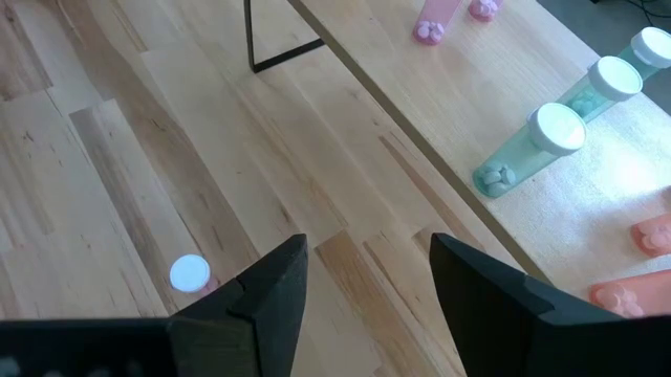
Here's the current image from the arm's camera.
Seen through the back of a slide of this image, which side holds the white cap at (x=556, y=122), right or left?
left
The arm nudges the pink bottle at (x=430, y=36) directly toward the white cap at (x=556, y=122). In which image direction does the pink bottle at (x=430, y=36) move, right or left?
right
